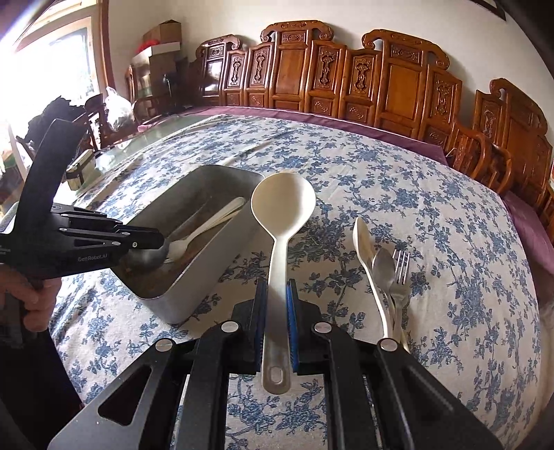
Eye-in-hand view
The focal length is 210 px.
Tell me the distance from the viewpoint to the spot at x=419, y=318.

17.6cm

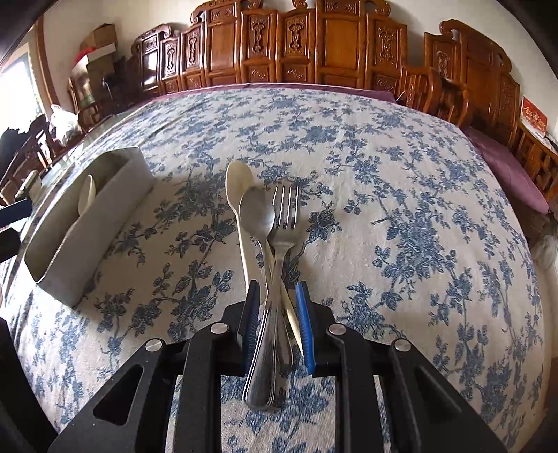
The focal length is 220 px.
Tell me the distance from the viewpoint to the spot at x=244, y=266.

16.0cm

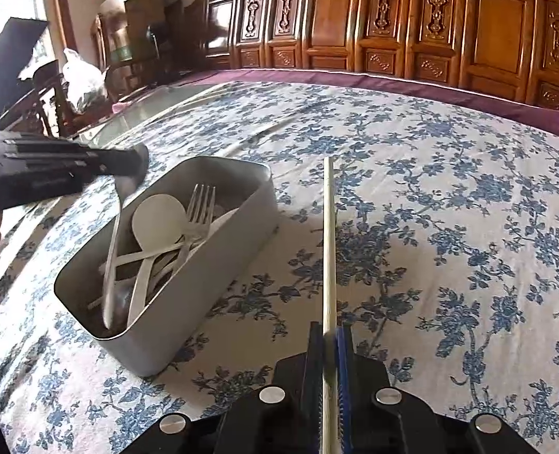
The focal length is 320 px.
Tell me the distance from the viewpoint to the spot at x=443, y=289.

21.8cm

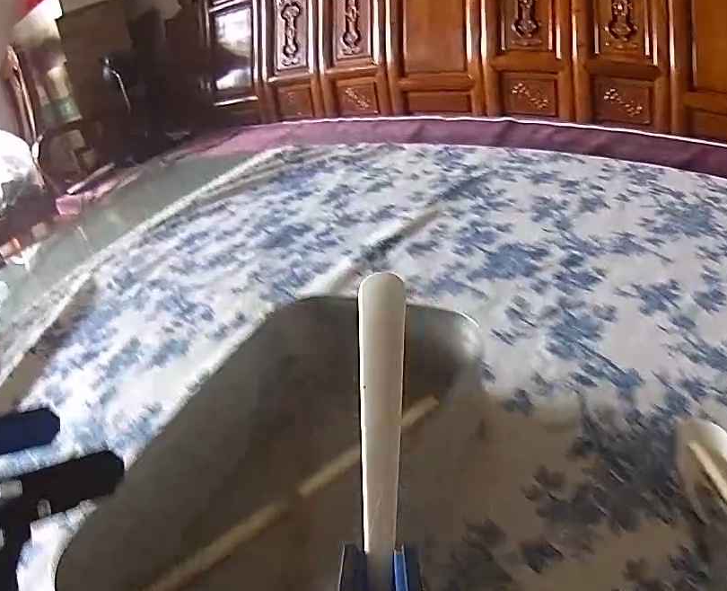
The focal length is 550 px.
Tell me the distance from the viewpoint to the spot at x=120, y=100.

164.9cm

